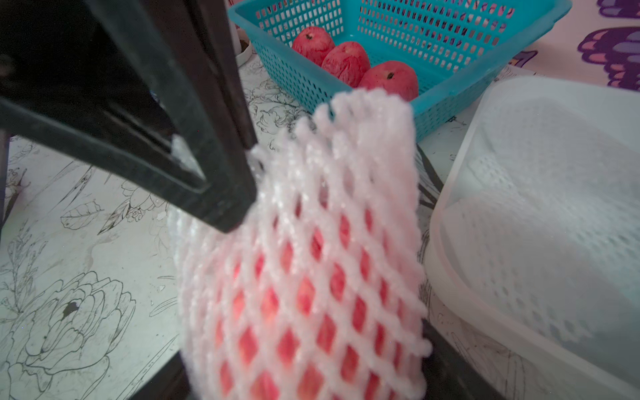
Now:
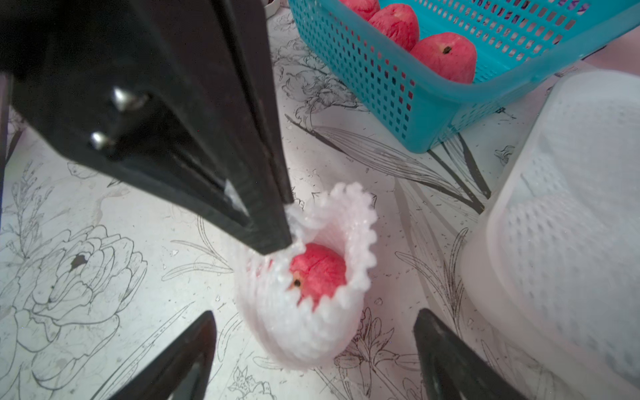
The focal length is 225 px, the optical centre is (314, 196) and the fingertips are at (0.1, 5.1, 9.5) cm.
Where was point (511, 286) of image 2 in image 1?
[460, 276]
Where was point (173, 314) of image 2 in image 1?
[160, 347]
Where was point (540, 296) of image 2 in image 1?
[489, 281]
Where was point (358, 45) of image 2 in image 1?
[313, 81]
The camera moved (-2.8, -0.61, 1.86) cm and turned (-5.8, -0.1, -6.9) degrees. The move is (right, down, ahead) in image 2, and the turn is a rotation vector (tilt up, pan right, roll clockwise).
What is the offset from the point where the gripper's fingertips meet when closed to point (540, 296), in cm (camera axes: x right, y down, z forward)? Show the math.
Same point in image 1: (489, 281)
Lens distortion: small
Corrected for the turn = (489, 281) rotated by (5.8, 0.1, 6.9) degrees = (474, 275)
Shift in x = 474 - 540 = -66 px
Pixels from centre = 474 - 314 = 160 px
Depth = (focal length · move right - pixels from centre · move ahead) / shift = (225 · (-2.8) - 160 · 1.86) / (-66) = (-630 - 297.6) / (-66) = -927.6 / (-66) = 14.1 cm
Right of the camera ≈ 14.2 cm
Down from the camera ≈ 5.8 cm
Offset = (right, down, depth) - fingertips = (14.2, 5.8, 14.1) - (0.1, 5.1, 9.5) = (14.1, 0.7, 4.6) cm
Between the fingers? no
